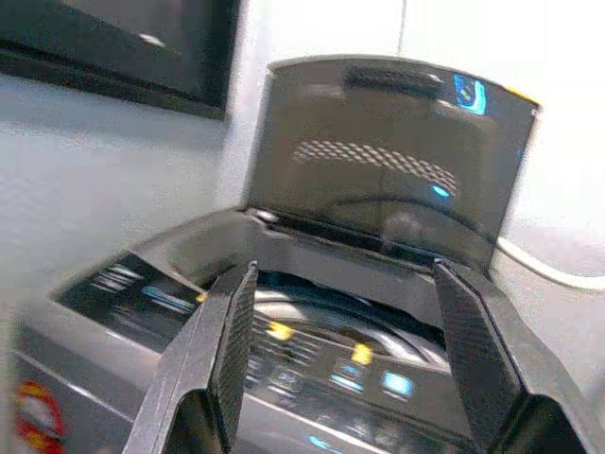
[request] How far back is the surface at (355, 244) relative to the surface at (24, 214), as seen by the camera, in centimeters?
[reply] 13.6
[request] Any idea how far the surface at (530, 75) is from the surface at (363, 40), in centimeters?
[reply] 31.8
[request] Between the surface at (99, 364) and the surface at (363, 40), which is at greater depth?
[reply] surface at (363, 40)
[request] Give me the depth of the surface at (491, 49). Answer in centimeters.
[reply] 70.6
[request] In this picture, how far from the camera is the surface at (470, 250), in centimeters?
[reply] 59.3
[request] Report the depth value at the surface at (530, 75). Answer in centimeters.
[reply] 69.4
